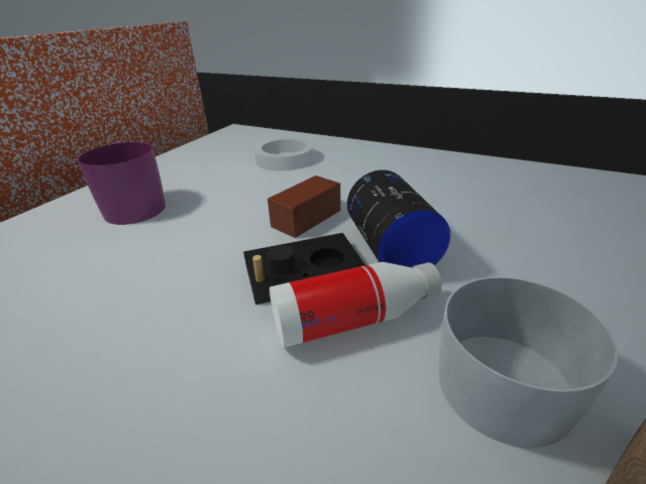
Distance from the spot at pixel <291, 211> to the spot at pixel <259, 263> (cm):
10 cm
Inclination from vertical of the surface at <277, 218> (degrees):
0 deg
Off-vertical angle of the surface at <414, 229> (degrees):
0 deg
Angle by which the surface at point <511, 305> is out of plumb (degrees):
3 deg
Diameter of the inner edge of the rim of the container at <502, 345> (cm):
9 cm
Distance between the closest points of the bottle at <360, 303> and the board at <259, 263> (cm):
2 cm
